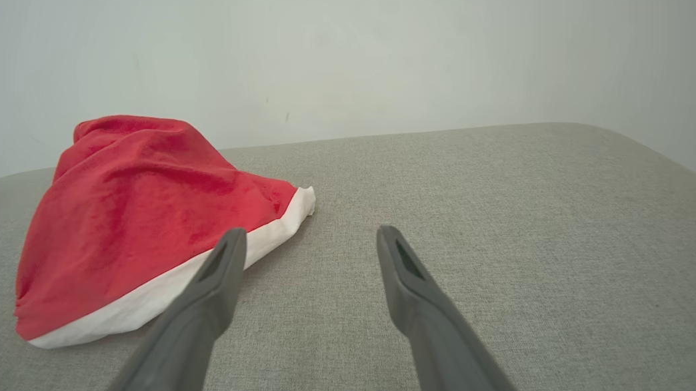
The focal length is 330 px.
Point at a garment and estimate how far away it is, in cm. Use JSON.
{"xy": [146, 198], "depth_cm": 21.4}
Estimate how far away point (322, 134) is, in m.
0.650
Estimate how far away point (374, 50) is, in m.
0.563
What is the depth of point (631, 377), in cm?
16.0
